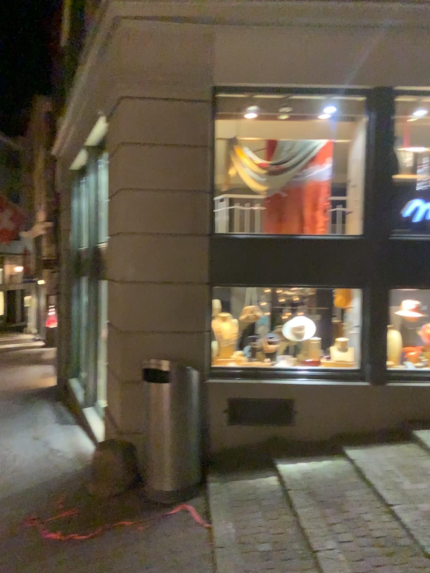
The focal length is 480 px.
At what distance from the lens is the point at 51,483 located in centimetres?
453

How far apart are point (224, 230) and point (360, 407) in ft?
7.13

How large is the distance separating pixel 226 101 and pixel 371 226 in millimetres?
1866

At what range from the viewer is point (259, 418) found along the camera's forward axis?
4.60 metres

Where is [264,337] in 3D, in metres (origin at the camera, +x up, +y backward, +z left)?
(-0.60, -4.93, -0.52)

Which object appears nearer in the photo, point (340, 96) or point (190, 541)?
point (190, 541)

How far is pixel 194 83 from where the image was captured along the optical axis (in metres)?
4.44

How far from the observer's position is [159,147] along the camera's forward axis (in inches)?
175

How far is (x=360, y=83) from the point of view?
4.53 metres

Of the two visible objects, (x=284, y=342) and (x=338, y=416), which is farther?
(x=284, y=342)

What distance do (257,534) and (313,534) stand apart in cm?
37

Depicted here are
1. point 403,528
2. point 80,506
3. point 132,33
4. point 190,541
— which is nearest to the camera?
point 403,528

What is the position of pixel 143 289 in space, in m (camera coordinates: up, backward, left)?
(-0.08, -4.49, 0.67)

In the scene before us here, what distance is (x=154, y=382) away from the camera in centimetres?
401

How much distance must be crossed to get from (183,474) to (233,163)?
9.83ft

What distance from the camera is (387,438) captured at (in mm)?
4488

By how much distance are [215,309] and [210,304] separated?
0.28ft

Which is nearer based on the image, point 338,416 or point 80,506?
point 80,506

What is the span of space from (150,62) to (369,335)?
3344 mm

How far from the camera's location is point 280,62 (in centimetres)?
452

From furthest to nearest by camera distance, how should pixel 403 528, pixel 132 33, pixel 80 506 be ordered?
1. pixel 132 33
2. pixel 80 506
3. pixel 403 528

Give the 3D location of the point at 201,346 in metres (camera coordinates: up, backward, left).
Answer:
(-0.64, -4.56, 0.12)

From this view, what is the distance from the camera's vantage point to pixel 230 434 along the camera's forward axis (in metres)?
4.60
